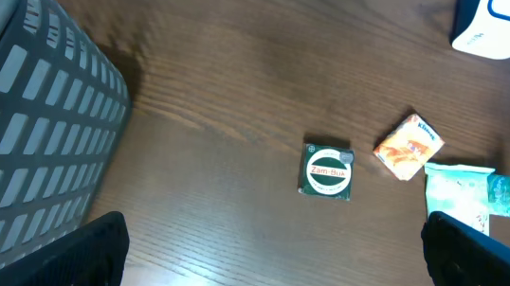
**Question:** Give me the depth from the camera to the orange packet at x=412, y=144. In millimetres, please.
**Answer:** 389 millimetres

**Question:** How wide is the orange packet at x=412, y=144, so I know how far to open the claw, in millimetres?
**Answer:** 75 millimetres

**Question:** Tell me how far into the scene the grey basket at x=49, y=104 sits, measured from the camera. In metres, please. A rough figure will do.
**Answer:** 0.22 metres

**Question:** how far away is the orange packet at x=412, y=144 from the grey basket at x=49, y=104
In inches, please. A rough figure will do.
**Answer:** 15 inches

